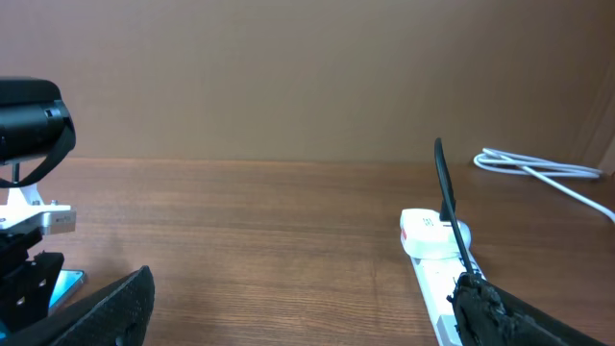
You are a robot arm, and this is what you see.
### What's the depth to the spot at (302, 291)?
From the look of it, the spot at (302, 291) is 33.1 centimeters from the camera.

### Length of the straight line joining the spot at (178, 111) and the spot at (338, 184)?
The straight-line distance between the spot at (178, 111) and the spot at (338, 184) is 34.3 centimeters.

### I want to know how far the spot at (338, 184) is from the camera.
In camera coordinates, the spot at (338, 184) has a depth of 55.1 centimeters.

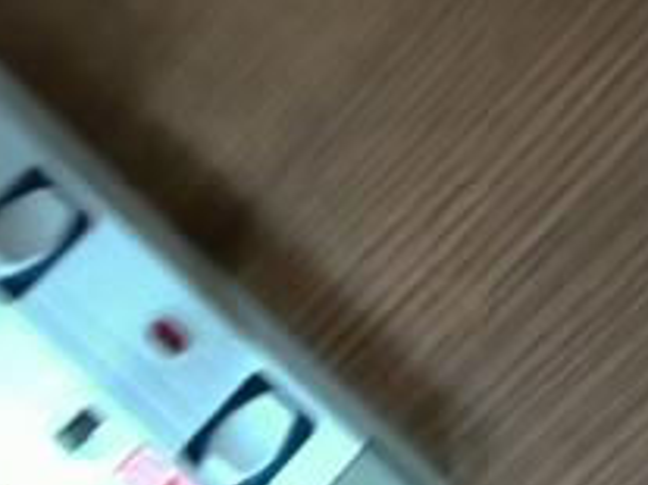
### What's the depth to the spot at (239, 433)?
From the look of it, the spot at (239, 433) is 18.9 centimeters from the camera.

### Length of the straight line joining the spot at (283, 345) and the spot at (173, 320)?
The straight-line distance between the spot at (283, 345) and the spot at (173, 320) is 2.2 centimeters.

### I want to know how far the spot at (424, 339) is from the camera.
In camera coordinates, the spot at (424, 339) has a depth of 20.2 centimeters.

